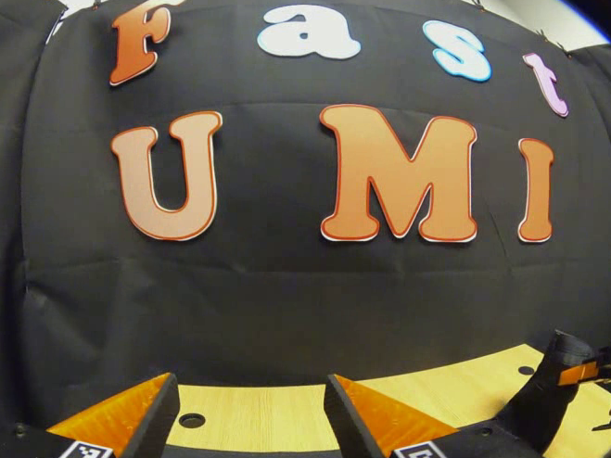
farthest of the spot at (258, 380) and the spot at (263, 443):
the spot at (258, 380)
farther one between the spot at (69, 453) and the spot at (299, 368):
the spot at (299, 368)
farther item, the spot at (360, 408) vs the spot at (258, 434):
the spot at (258, 434)
straight-line distance the spot at (360, 408) to the spot at (263, 443):
18.7 inches
